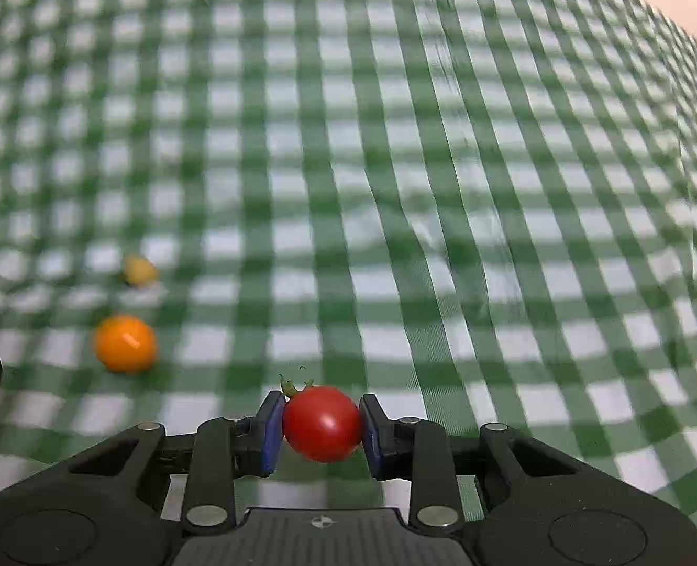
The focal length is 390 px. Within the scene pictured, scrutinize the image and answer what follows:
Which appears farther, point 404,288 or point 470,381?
point 404,288

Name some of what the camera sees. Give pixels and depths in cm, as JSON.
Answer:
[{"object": "red cherry tomato", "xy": [321, 422], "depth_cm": 11.1}, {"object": "orange fruit", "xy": [125, 344], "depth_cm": 17.4}, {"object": "yellow fruit", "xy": [140, 270], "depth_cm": 25.4}, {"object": "checked cloth", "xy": [433, 194], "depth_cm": 32.1}]

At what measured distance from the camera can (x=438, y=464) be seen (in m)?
0.074

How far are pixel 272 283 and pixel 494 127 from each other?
0.261 metres

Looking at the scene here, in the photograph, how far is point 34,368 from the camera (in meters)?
0.183

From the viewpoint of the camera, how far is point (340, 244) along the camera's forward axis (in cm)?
29.1

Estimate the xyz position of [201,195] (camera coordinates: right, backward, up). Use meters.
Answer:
(-0.121, -0.305, 0.075)

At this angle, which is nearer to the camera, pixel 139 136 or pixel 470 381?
pixel 470 381

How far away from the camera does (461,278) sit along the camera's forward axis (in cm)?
26.6

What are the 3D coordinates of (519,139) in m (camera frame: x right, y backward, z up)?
(0.168, -0.342, 0.143)

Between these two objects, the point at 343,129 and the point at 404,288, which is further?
the point at 343,129

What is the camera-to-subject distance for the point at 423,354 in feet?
0.685

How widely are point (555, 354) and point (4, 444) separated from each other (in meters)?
0.320

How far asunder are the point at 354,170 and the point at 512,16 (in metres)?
0.296

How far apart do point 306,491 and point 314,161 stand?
0.265 m

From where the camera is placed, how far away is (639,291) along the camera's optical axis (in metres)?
0.249

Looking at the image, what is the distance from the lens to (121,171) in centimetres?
30.2

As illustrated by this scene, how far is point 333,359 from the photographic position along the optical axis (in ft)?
0.668
